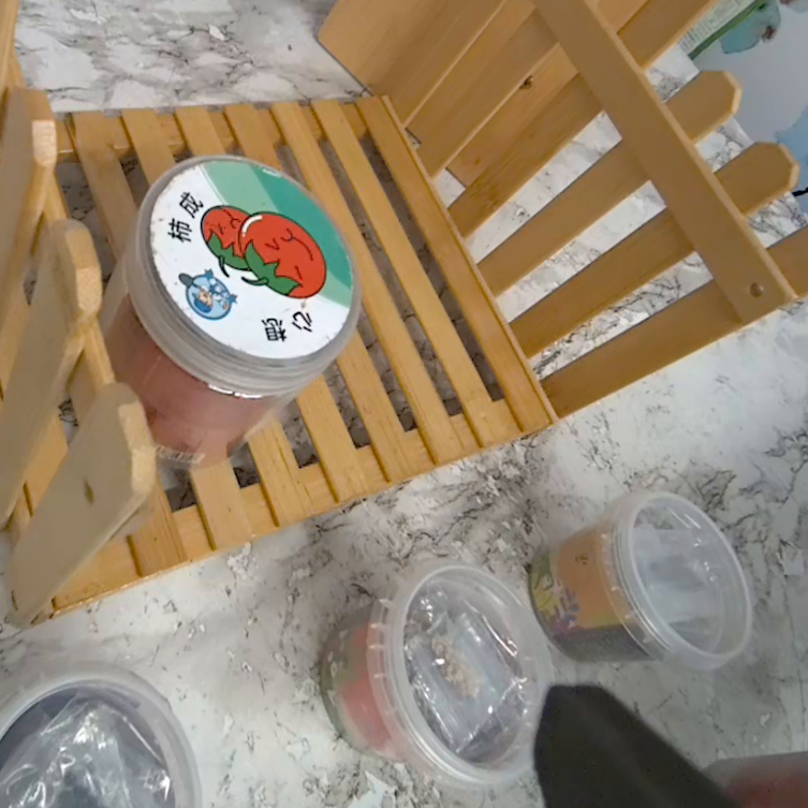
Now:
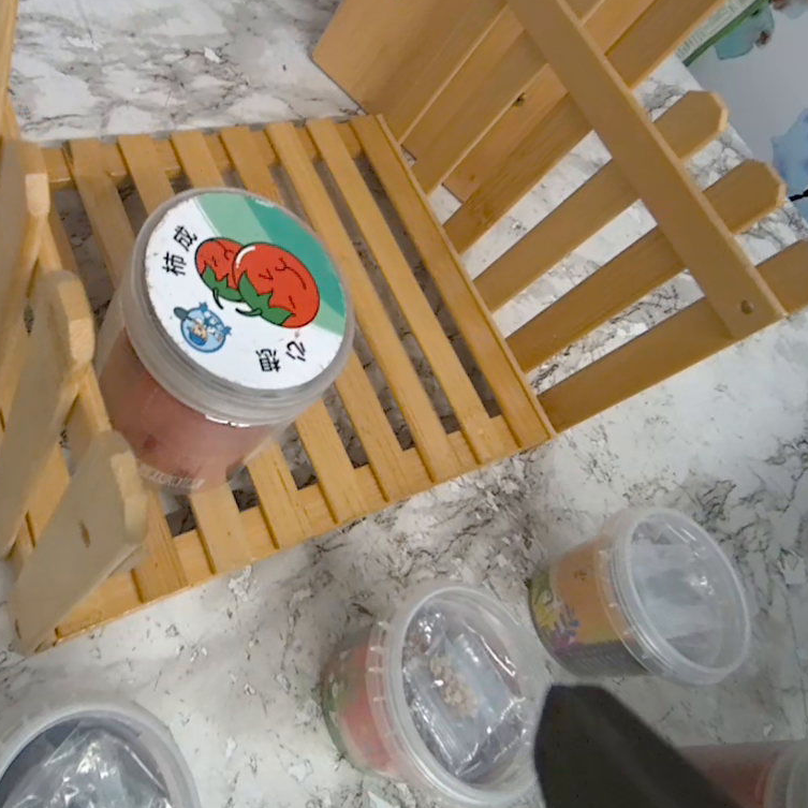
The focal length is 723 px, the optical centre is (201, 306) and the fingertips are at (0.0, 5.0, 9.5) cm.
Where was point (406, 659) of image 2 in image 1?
[407, 637]
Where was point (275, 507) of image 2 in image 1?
[276, 484]
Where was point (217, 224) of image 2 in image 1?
[223, 193]
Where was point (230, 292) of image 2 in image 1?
[235, 260]
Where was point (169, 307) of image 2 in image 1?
[173, 273]
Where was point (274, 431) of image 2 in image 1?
[277, 405]
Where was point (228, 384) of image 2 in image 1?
[233, 352]
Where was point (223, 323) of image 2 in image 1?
[229, 291]
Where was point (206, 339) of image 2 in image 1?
[211, 306]
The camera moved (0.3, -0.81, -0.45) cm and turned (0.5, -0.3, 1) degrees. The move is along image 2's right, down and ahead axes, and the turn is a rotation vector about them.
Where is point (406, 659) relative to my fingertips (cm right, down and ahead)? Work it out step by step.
In image 1: (407, 637)
Lens distortion: small, but non-square pixels can throw off triangulation
Depth ≈ 25.6 cm
Right of the camera ≈ 7.2 cm
Down from the camera ≈ 11.7 cm
From the fingertips = (right, down, depth) - fingertips = (7.2, 11.7, 25.6) - (0.0, 5.0, 9.5) = (7.2, 6.7, 16.1) cm
If I closed now, would that point be between the fingertips? no
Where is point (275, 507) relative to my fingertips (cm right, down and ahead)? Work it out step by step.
In image 1: (276, 484)
Lens distortion: small, but non-square pixels can throw off triangulation
Depth ≈ 31.1 cm
Right of the camera ≈ 3.2 cm
Down from the camera ≈ 8.0 cm
From the fingertips = (right, down, depth) - fingertips = (3.2, 8.0, 31.1) - (0.0, 5.0, 9.5) = (3.2, 3.0, 21.6) cm
If I closed now, would that point be between the fingertips? no
